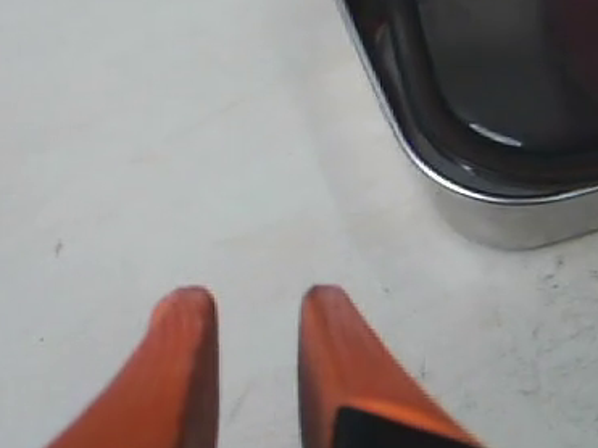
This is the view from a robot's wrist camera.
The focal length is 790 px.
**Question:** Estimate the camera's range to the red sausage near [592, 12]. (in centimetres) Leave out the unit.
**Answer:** 25.3

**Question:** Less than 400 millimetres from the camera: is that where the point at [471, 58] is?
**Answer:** Yes

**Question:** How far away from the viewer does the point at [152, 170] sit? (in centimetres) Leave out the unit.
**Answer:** 34.6

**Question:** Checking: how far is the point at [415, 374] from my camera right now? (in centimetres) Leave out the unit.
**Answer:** 29.0

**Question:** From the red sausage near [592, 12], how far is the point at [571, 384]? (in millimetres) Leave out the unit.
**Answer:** 123

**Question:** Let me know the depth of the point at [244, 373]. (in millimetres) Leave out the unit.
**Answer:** 299

